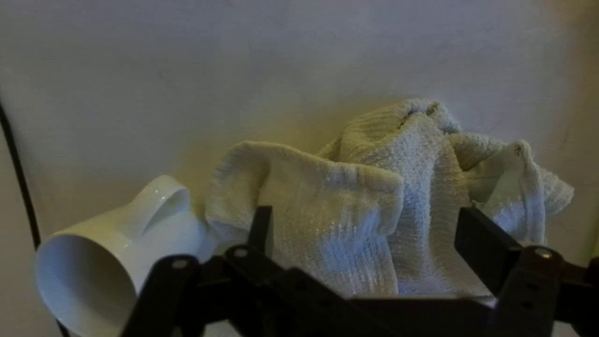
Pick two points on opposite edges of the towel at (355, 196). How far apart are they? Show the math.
Real span ≈ 25.4 cm
Edges: (208, 196), (571, 198)
Span in the image = √((571 − 208)² + (198 − 196)²) = 363 px
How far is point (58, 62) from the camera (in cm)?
30.5
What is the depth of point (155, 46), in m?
0.279
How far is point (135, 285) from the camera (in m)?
0.214
